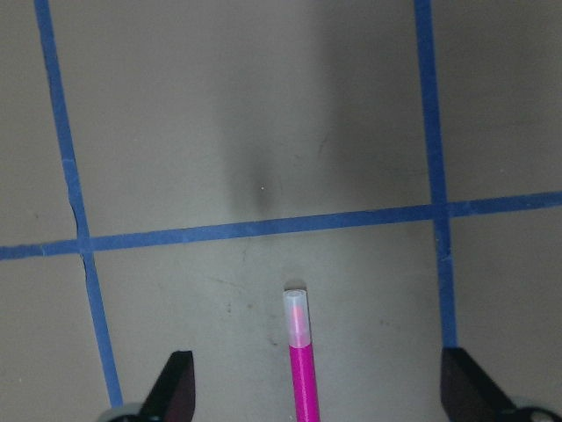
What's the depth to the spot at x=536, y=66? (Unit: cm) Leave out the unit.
26
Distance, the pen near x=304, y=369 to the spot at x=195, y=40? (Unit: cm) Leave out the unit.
23
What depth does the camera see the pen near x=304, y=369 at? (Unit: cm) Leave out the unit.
28
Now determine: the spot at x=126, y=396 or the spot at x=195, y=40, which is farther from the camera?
spot at x=126, y=396
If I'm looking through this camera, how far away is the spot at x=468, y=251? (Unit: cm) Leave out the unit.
28
